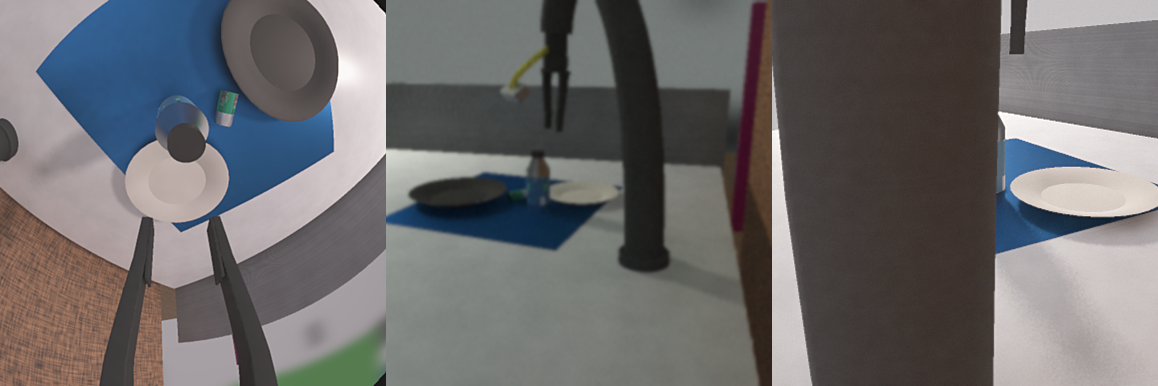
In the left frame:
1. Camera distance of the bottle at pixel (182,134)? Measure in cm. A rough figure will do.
12
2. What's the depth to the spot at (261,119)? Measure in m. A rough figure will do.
0.26
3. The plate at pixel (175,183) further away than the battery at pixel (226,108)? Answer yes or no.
yes
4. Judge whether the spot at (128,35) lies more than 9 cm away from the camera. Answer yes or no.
yes
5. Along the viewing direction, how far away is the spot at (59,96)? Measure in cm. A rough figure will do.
18
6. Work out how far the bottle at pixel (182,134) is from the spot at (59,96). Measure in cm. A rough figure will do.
23
